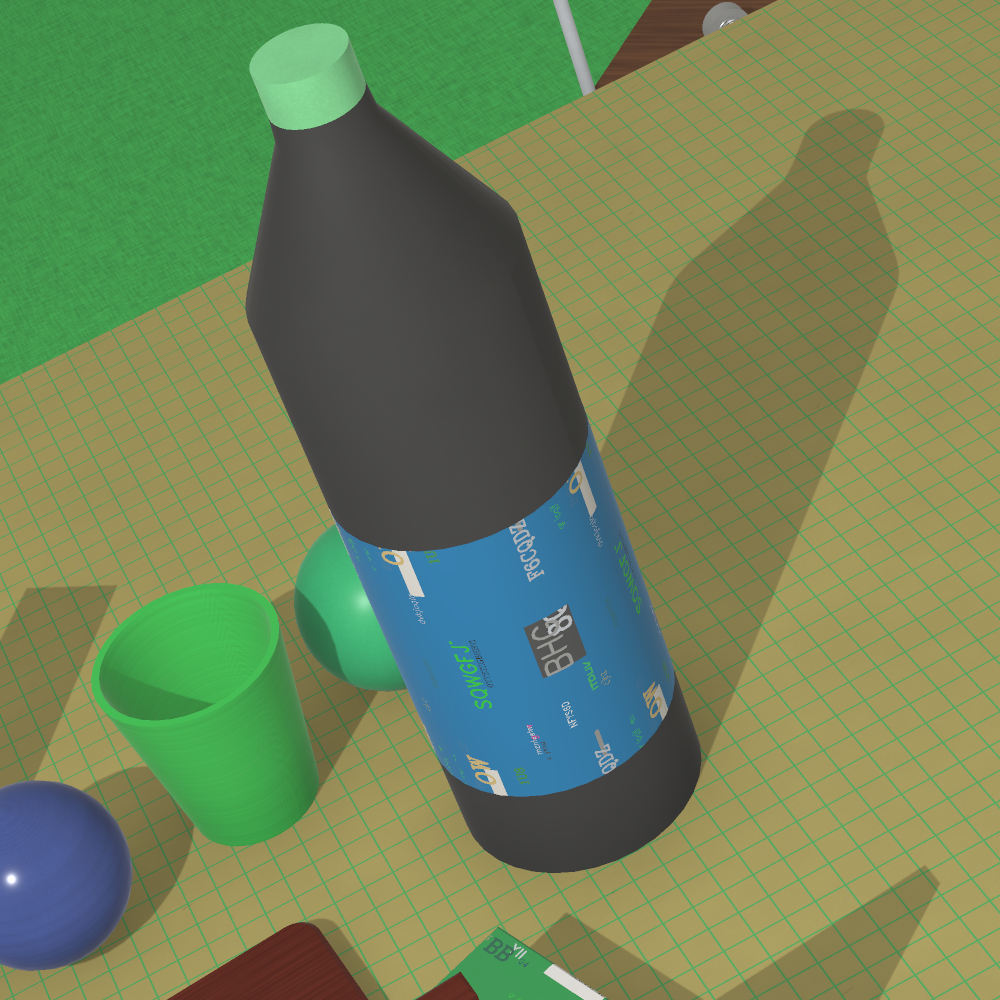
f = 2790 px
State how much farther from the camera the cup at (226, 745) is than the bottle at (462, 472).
12.8 centimeters
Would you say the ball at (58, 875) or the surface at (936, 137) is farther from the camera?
The surface at (936, 137)
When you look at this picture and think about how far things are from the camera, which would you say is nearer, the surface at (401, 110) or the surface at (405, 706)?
The surface at (405, 706)
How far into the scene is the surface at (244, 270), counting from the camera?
129.7 centimeters
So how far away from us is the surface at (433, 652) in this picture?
90.0 centimeters
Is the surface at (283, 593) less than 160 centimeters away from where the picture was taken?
Yep
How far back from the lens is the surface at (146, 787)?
105.4 centimeters
